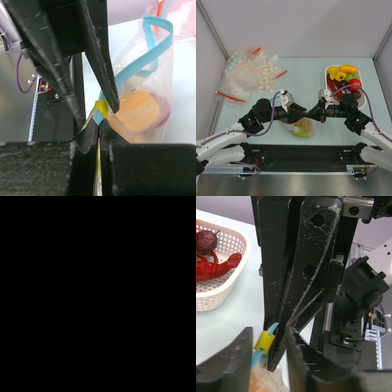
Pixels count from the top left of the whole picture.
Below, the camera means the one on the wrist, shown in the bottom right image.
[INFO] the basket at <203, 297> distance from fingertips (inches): 11
